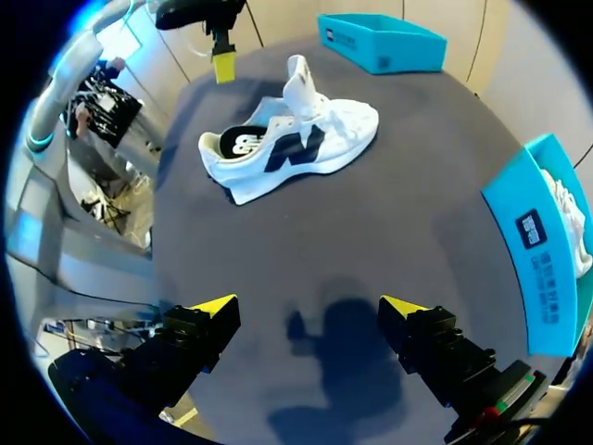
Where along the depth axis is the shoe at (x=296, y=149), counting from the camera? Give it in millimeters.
around 254 millimeters
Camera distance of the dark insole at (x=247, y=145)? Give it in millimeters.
around 258 millimeters
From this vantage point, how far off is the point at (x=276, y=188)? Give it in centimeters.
around 30.9 centimeters
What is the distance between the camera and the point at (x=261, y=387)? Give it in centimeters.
around 21.1 centimeters
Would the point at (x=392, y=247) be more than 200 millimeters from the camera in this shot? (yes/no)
yes
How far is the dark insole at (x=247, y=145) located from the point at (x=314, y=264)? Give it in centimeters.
around 19.7 centimeters
